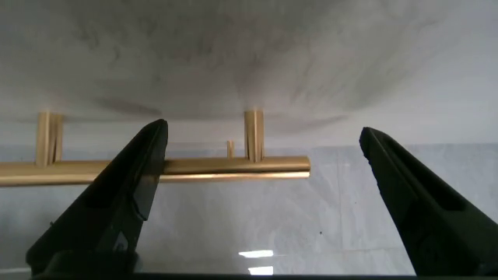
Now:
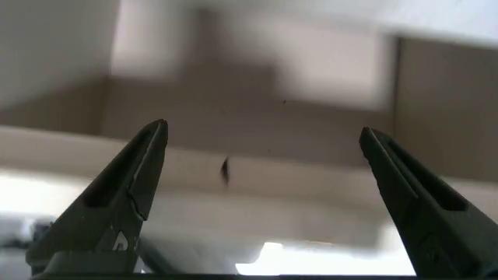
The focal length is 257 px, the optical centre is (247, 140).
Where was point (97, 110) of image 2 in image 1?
out of view
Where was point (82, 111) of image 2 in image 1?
out of view
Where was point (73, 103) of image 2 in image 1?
out of view
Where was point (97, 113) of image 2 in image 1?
out of view
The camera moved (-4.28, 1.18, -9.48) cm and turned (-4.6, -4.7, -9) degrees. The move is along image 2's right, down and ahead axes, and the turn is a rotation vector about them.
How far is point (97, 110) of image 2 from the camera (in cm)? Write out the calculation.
Match in image 1: out of view, so can't triangulate
Estimated depth ≈ 25.6 cm
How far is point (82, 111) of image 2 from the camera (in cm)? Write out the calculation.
Match in image 1: out of view, so can't triangulate
Estimated depth ≈ 23.7 cm
